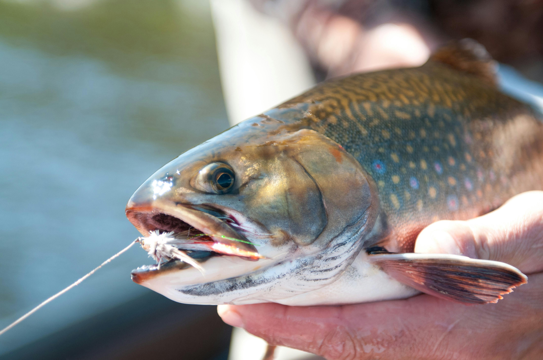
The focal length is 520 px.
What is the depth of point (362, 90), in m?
0.265
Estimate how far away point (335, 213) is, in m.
0.213
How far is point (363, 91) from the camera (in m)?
0.264
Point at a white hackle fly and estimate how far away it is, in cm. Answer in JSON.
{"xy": [167, 248], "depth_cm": 18.8}
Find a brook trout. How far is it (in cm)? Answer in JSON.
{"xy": [347, 190], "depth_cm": 21.8}
